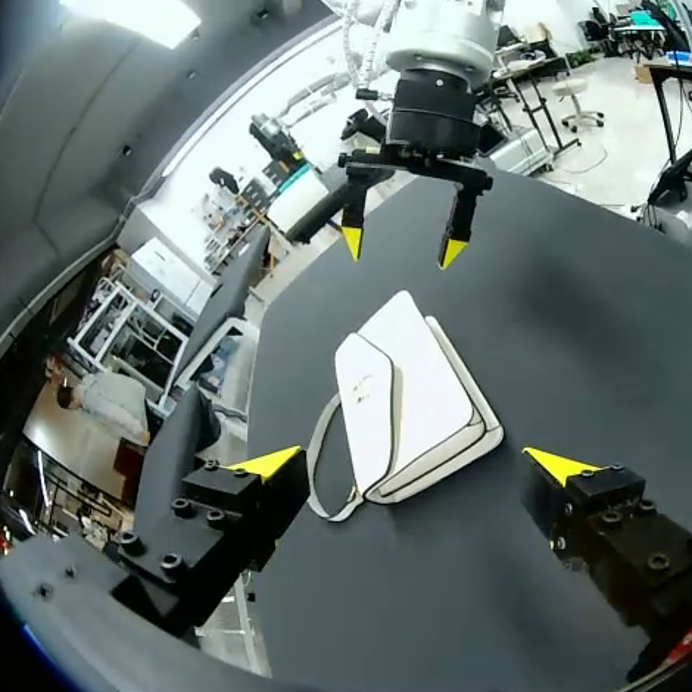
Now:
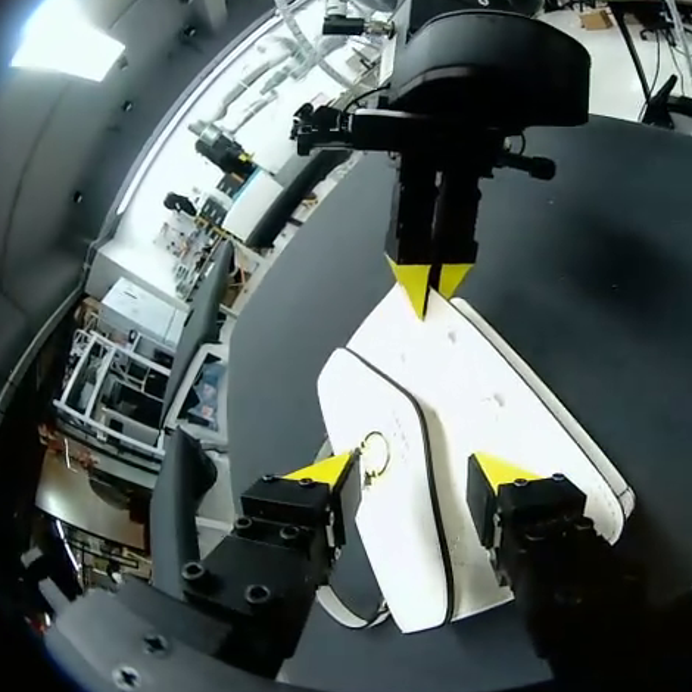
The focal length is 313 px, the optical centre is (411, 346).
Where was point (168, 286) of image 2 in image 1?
[198, 255]
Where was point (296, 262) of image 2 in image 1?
[333, 265]
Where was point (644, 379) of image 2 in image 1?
[533, 384]
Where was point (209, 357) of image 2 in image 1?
[232, 330]
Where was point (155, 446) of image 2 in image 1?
[157, 403]
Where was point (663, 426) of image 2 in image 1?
[538, 413]
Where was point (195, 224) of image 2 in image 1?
[234, 202]
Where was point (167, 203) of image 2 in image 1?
[212, 177]
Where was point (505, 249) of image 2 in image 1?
[478, 292]
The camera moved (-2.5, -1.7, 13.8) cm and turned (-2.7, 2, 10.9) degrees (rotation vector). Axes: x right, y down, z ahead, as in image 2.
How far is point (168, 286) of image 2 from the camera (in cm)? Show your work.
In image 1: (198, 255)
Lens distortion: too large to triangulate
Depth by eye ≈ 400.8 cm
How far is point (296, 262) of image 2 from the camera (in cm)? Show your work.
In image 1: (333, 265)
Lens distortion: too large to triangulate
Depth by eye ≈ 57.4 cm
